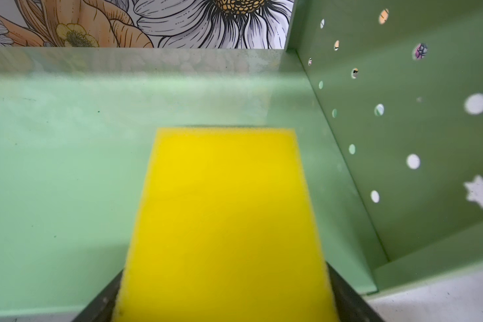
- How far do I shift left or right to line up with the yellow sponge? In mm, please.
- 2 millimeters to the left
- My hand camera: how far up or down to the yellow sponge from my aim?
A: 30 millimeters down
B: 30 millimeters up
- B: 30 millimeters up
- So how far away from us is the yellow sponge in this picture?
A: 17 millimeters
B: 83 millimeters
C: 29 millimeters
D: 49 millimeters
- B: 83 millimeters
